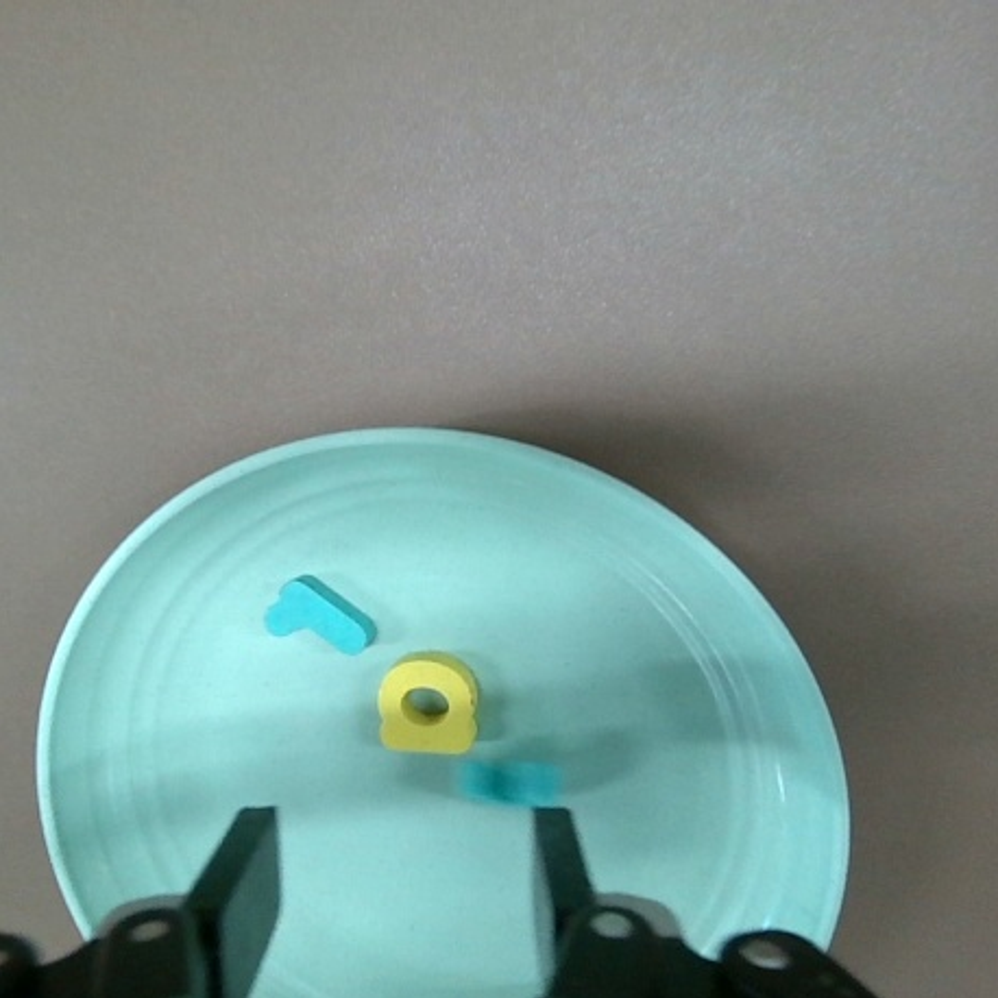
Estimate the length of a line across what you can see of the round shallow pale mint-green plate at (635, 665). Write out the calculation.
Physical span ≈ 18.5 cm
Opposite edges: (39, 742), (830, 730)
Apparent span = √((830 − 39)² + (742 − 730)²) = 791 px
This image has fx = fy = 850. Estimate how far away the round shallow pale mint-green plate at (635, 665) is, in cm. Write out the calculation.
Distance from the camera = focal length × physical span / apparent span = 850 × 18.5 / 791 = 19.9 cm
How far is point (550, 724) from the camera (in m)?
0.211
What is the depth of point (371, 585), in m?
0.208
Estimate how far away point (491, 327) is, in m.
0.196
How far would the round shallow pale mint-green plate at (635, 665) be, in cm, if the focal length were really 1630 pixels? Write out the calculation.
Distance from the camera = focal length × physical span / apparent span = 1630 × 18.5 / 791 = 38.1 cm
